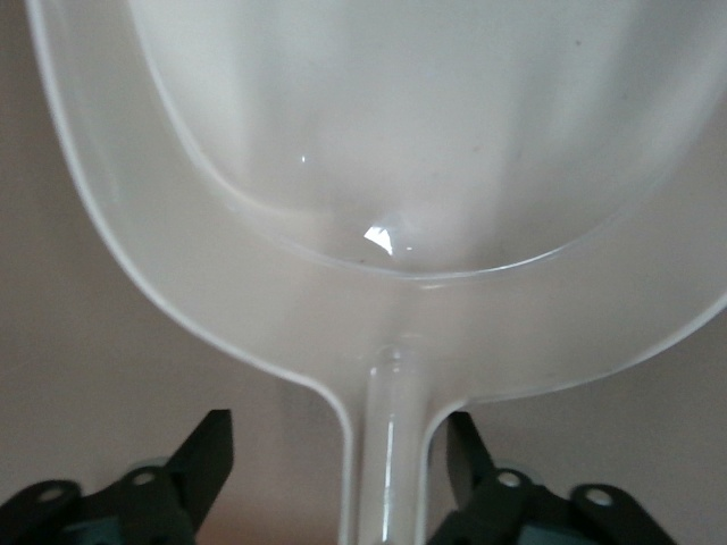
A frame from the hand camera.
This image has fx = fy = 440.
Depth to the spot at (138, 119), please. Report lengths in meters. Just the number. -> 0.157
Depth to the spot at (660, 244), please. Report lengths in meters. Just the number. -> 0.149
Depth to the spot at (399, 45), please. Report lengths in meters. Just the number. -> 0.151
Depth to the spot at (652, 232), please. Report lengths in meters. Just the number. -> 0.154
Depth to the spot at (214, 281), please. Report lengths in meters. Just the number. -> 0.157
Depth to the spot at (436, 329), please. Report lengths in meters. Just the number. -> 0.170
